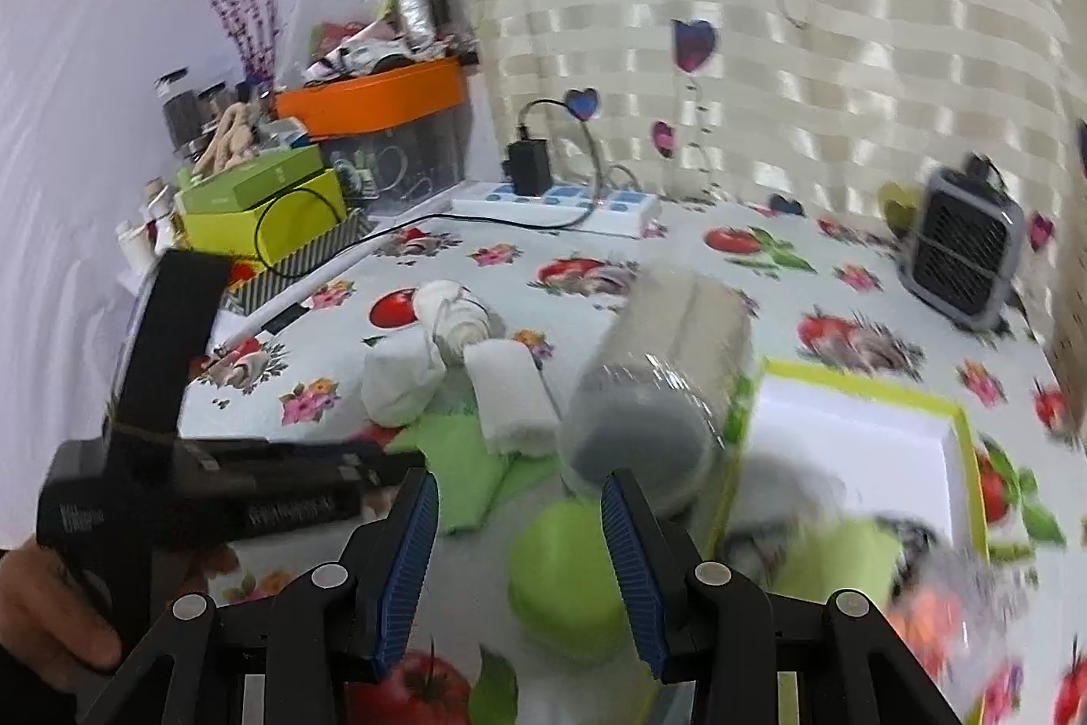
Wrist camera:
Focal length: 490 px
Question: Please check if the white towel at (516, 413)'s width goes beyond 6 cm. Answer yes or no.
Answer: no

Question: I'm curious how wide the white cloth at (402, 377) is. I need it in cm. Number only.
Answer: 5.8

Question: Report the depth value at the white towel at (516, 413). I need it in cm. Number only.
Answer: 27.0

